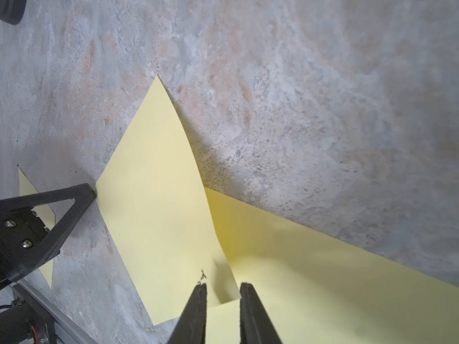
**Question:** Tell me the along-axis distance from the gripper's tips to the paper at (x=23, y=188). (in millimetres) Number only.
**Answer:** 231

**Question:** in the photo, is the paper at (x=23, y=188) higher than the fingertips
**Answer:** Yes.

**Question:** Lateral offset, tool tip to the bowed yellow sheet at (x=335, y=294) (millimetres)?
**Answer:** right by 57

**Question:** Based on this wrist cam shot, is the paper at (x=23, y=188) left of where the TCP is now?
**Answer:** Yes.

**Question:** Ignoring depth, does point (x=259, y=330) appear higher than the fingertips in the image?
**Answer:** No.

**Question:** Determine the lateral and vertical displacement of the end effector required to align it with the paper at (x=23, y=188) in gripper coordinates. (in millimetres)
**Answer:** left by 350, down by 70

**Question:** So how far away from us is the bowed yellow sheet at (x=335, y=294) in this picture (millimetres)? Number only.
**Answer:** 99

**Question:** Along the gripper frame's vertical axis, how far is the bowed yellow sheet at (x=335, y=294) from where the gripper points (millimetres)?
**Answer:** down by 4

